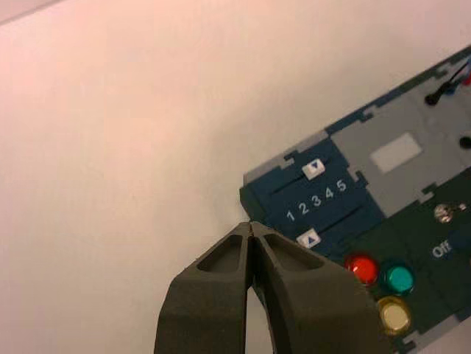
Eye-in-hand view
[request] In a list sorted by increasing x-coordinate, would an object exactly at the image centre come after or before the red button @ (x=361, y=265)?
[reply] before
[request] Suppose a sheet of paper hides the photo's right half. Would most of the red button @ (x=361, y=265) be hidden?
[reply] yes
[request] Sliding the teal button @ (x=400, y=279) straight sideways out of the frame, which way is the longer trip, left or right?
[reply] left
[request] After a quarter turn to the right, which edge would the teal button @ (x=400, y=279) be closer to, the bottom or top?
[reply] bottom
